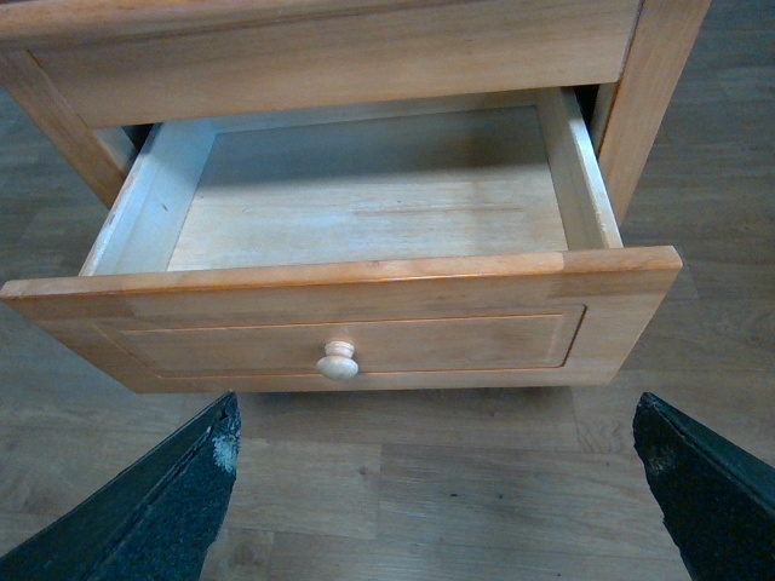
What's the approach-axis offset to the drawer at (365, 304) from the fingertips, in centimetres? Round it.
15 centimetres.

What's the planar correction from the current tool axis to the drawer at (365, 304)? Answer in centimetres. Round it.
Left by 2 centimetres and down by 7 centimetres.

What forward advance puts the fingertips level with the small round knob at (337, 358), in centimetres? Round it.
16 centimetres.

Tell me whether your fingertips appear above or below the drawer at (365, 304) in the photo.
Below.

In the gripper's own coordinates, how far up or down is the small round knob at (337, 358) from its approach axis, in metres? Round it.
Down by 0.11 metres.

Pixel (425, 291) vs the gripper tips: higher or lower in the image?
Higher.

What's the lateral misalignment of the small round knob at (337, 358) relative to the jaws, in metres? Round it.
Left by 0.04 metres.

